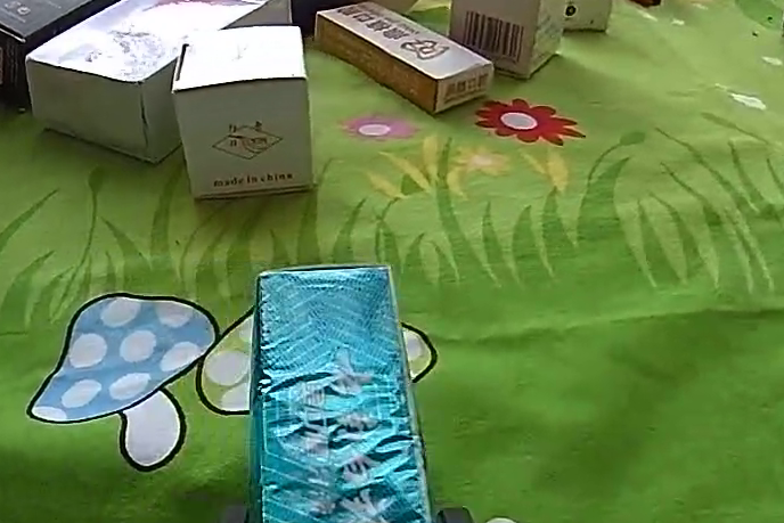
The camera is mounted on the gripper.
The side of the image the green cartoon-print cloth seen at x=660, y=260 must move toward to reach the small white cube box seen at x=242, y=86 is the left.
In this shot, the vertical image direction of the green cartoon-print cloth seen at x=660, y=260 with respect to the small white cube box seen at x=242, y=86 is down.
